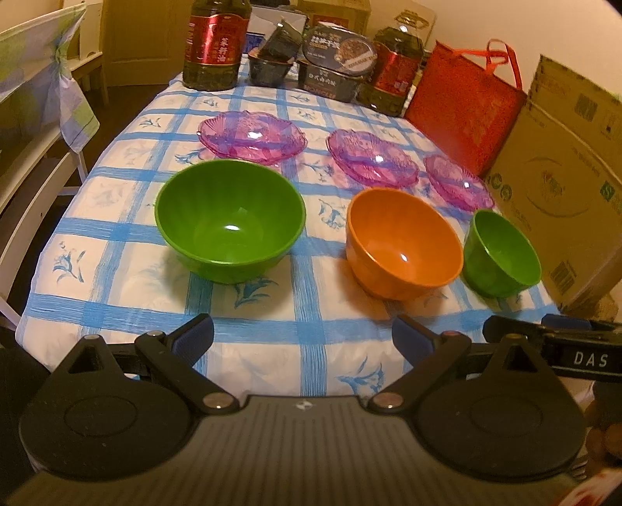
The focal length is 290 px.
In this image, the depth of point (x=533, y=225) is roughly 47.7 cm.
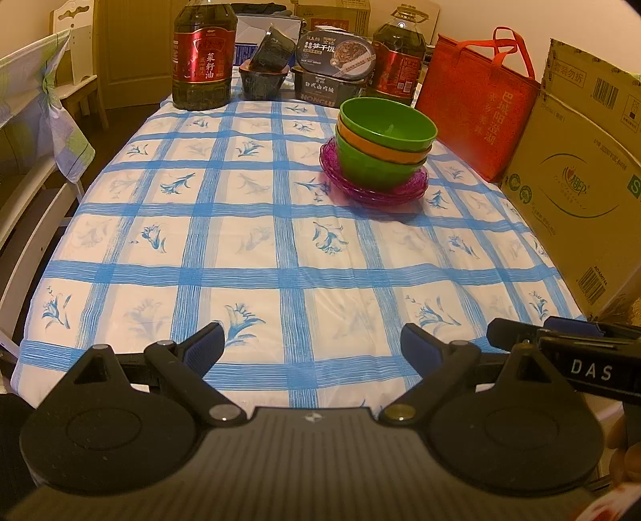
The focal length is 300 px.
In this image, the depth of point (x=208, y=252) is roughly 34.0 cm.
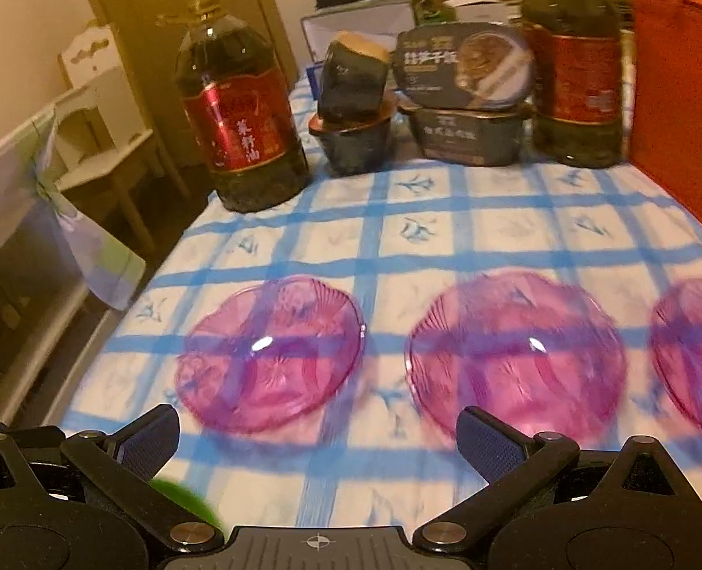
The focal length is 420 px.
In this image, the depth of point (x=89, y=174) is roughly 135.1 cm.
